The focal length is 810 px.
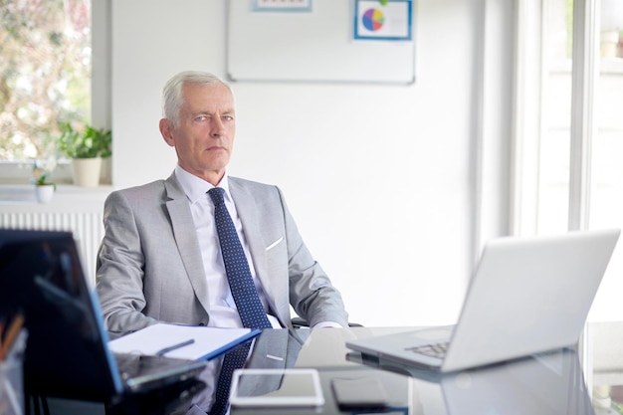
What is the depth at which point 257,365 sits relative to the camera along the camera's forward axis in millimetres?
1529

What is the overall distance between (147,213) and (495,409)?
1.33 meters

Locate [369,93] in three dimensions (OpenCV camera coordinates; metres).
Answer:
(0.29, -0.57, 4.07)

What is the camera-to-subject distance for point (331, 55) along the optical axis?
400 cm

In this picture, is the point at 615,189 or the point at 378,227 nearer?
the point at 615,189

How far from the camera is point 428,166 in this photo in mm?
4113

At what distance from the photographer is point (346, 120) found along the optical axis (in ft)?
13.4

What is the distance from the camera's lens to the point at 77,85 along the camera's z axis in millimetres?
4219

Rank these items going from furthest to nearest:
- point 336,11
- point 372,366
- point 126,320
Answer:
point 336,11, point 126,320, point 372,366

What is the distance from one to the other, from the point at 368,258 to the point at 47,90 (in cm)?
189

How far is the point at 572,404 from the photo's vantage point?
1.34 meters

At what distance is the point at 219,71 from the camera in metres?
4.01

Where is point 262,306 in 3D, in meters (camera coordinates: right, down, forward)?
(-0.14, 0.28, 2.31)

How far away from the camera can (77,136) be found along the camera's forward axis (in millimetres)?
4129

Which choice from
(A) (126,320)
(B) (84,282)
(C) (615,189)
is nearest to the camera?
(B) (84,282)

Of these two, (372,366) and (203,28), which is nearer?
(372,366)

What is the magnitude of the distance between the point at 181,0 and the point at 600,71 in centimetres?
201

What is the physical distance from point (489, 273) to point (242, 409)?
1.56 feet

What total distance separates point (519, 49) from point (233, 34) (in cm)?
140

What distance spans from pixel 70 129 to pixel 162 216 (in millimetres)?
1977

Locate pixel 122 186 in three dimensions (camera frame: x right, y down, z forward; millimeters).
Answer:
(-933, -103, 4020)

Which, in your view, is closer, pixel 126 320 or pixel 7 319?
pixel 7 319

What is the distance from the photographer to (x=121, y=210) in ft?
7.66
